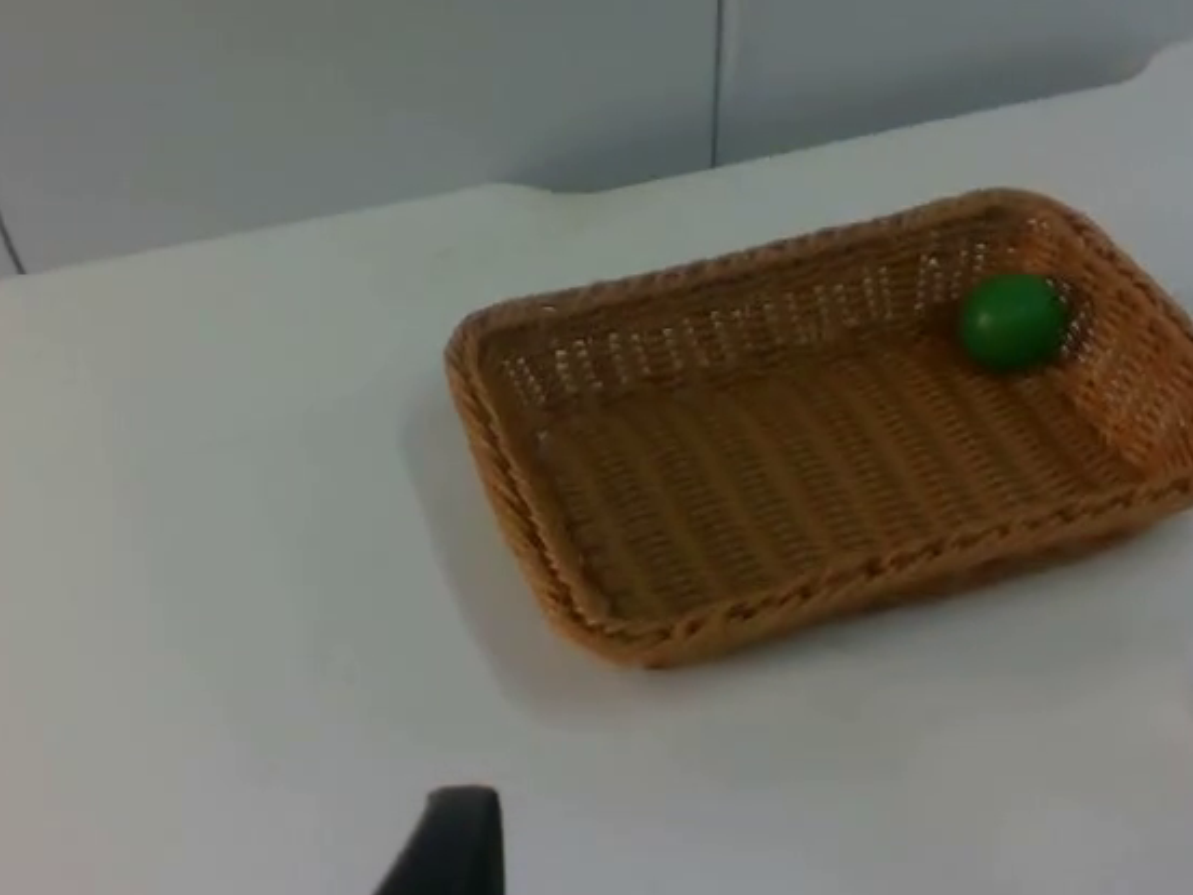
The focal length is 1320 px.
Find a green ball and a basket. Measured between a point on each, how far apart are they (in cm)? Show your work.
Green ball: pixel (1014, 321), depth ~ 59.5 cm
Basket: pixel (740, 448), depth ~ 59.8 cm
Difference in the image plane ~ 13.4 cm
Depth difference = 59.8 - 59.5 = 0.3 cm
Straight-line distance = sqrt(difference in the image plane**2 + depth difference**2) = sqrt(13.4**2 + 0.3**2) = 13.4 cm
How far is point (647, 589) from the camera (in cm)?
54.3
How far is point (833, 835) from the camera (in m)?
0.480
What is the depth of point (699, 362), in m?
0.622
